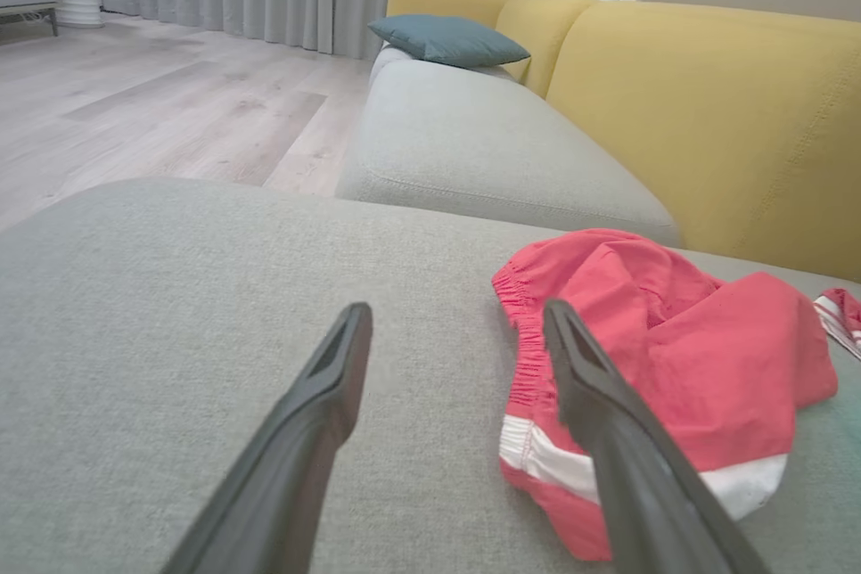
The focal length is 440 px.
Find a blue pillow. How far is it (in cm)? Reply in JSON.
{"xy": [446, 39], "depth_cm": 155.4}
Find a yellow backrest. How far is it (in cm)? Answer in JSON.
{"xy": [731, 116], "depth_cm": 69.6}
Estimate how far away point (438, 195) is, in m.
0.621
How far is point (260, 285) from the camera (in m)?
0.291
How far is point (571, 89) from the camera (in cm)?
135.4
